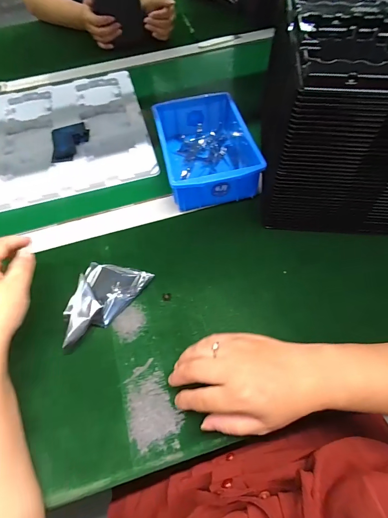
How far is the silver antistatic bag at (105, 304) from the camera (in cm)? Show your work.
Endpoints: (137, 270), (62, 349)
Actual size: about 13.2 cm
Apparent size = sqrt((137 - 62)^2 + (349 - 270)^2) = 109 px
Focal length: about 310 px
Distance from the camera = focal length * actual size / apparent size = 310 * 13.2 / 109 = 37.5 cm
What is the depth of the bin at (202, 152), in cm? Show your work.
Endpoints: (199, 95), (224, 203)
Actual size: about 17.5 cm
Apparent size = sqrt((224 - 199)^2 + (203 - 95)^2) = 111 px
Distance from the camera = focal length * actual size / apparent size = 310 * 17.5 / 111 = 48.9 cm
